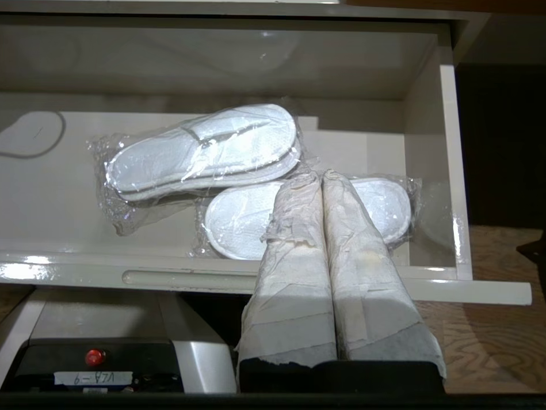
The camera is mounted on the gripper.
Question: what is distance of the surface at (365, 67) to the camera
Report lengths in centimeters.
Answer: 46.1 centimeters

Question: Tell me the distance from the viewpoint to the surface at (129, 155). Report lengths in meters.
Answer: 0.506 meters

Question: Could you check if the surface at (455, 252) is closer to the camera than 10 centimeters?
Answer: no

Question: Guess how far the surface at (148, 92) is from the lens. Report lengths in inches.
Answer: 22.1 inches

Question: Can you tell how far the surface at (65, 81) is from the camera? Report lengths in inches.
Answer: 21.3 inches

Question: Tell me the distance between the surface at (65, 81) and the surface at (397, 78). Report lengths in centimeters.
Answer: 47.3 centimeters

